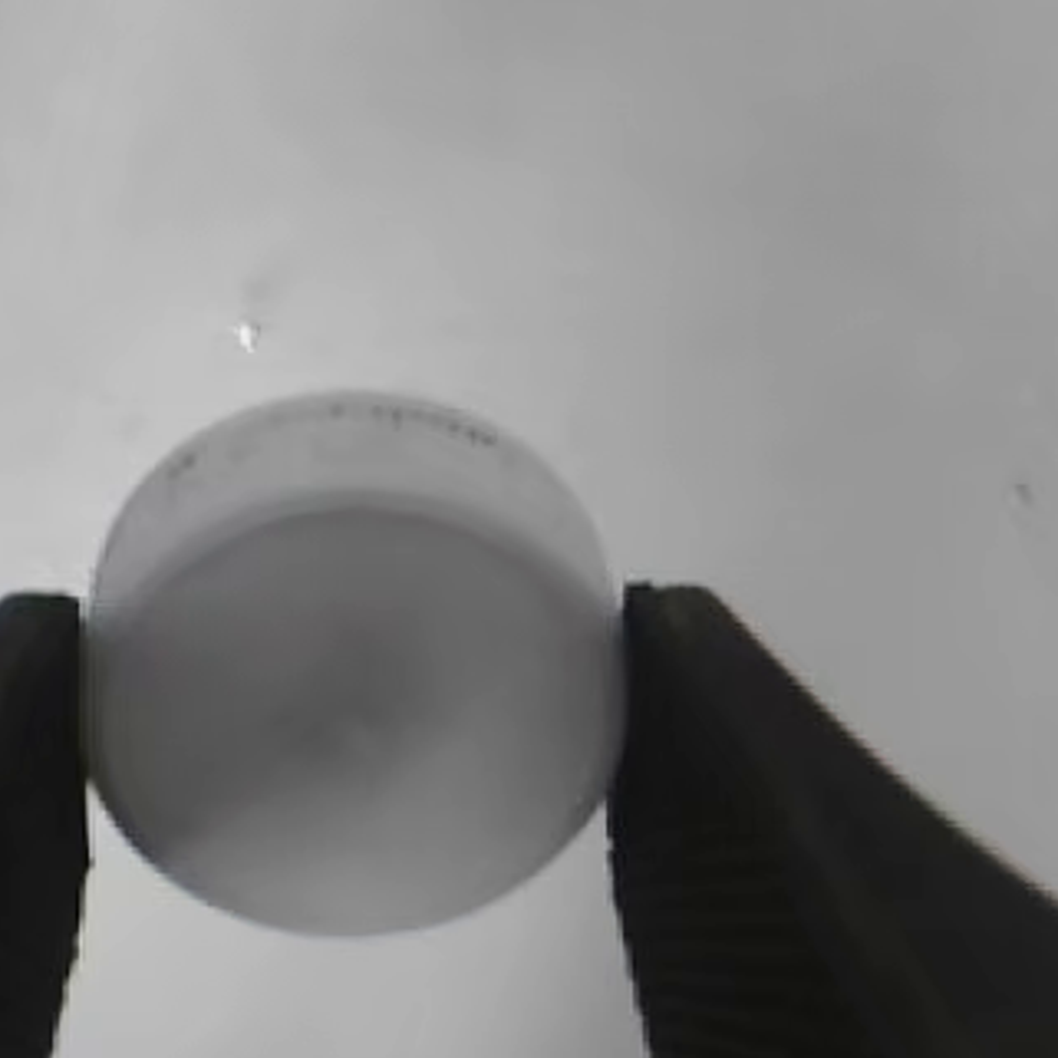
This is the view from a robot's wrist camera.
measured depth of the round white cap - 11 centimetres
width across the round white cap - 4 centimetres
